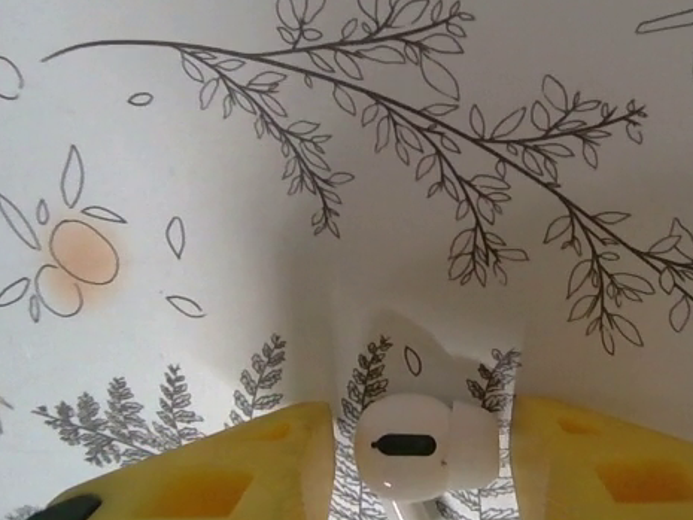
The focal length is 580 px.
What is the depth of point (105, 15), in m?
0.085
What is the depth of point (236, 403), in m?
0.101
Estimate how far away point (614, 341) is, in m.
0.086
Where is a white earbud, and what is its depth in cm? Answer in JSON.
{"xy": [422, 447], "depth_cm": 8.5}
